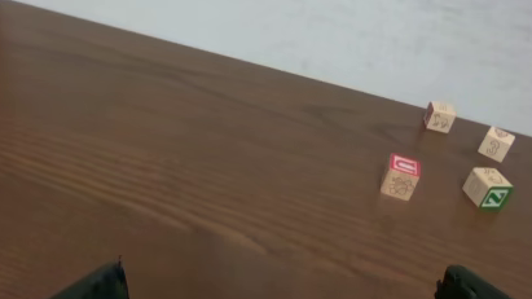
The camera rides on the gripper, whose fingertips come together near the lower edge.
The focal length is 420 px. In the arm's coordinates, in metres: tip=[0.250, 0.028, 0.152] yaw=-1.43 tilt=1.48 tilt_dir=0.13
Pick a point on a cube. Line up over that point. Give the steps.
Cube: pixel (489, 189)
Where the gripper would land: below the image
Gap right in the image ≈ 0.238 m
Gap up in the image ≈ 0.265 m
Image right, in the arm's axes = (cos(yaw), sin(yaw)) = (cos(-1.43), sin(-1.43)) = (0.140, -0.990)
Image up, in the arm's axes = (-sin(yaw), cos(yaw)) = (0.990, 0.140)
Move = gap right × image right + gap up × image up = 0.238 × (0.140, -0.990) + 0.265 × (0.990, 0.140) = (0.296, -0.199) m
New position = tip + move = (0.250, 0.028) + (0.296, -0.199) = (0.546, -0.171) m
Length of the move = √(0.296² + (-0.199)²) = 0.357 m
Lined up before the move (within 0.02 m)? 0.357 ≥ 0.02, so no
